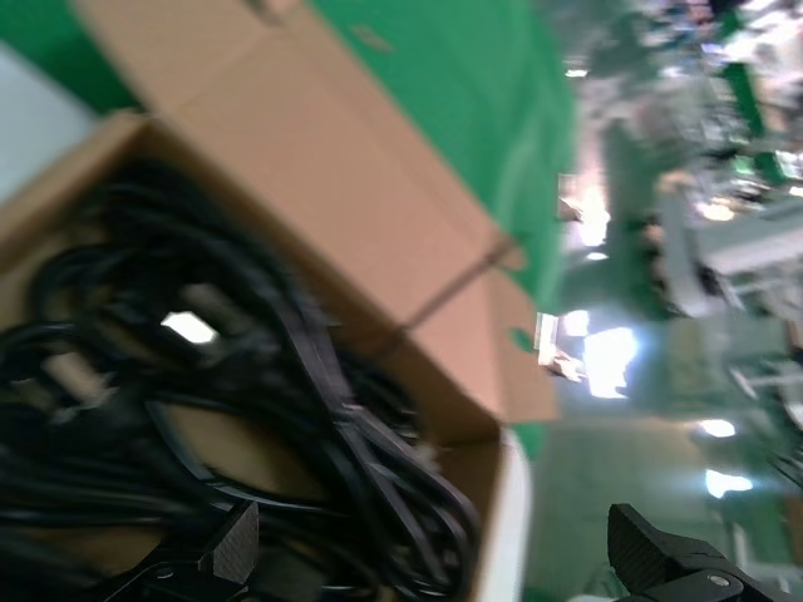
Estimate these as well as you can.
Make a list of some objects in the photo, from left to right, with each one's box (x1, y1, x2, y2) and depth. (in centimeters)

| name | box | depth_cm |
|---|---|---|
| cardboard box | [0, 0, 557, 592] | 25.3 |
| black cable | [0, 503, 174, 528] | 16.3 |

